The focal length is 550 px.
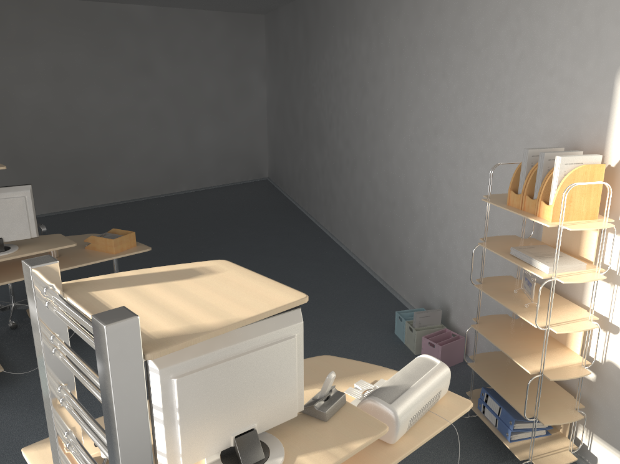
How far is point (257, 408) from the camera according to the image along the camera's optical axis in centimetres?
172

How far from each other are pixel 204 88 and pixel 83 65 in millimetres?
2039

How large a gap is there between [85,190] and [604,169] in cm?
758

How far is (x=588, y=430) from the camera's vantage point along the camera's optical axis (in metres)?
2.93

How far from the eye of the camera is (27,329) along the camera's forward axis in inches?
179

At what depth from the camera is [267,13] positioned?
31.7ft

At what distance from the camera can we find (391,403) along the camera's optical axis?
201 centimetres

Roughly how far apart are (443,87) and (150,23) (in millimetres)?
6025

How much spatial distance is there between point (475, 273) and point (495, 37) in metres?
1.56

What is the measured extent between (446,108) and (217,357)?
306cm

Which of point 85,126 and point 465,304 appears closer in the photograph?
point 465,304

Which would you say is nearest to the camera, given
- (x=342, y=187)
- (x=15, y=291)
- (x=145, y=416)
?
(x=145, y=416)

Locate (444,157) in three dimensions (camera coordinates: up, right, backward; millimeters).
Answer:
(563, 1011, -4158)

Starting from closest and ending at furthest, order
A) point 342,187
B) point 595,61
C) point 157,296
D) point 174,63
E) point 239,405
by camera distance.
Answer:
point 157,296
point 239,405
point 595,61
point 342,187
point 174,63

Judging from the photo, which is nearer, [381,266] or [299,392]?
[299,392]

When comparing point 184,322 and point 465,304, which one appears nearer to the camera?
point 184,322

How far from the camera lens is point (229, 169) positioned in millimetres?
10111

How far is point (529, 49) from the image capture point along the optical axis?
3141 millimetres

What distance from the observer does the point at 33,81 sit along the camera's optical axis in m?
7.61

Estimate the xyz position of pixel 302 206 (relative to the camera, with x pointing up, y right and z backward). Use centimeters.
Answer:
(39, -12, -840)

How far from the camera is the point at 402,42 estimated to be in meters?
4.68

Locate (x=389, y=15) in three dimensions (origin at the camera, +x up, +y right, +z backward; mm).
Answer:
(1920, 703, -4887)

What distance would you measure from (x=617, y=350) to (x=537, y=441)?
667 millimetres
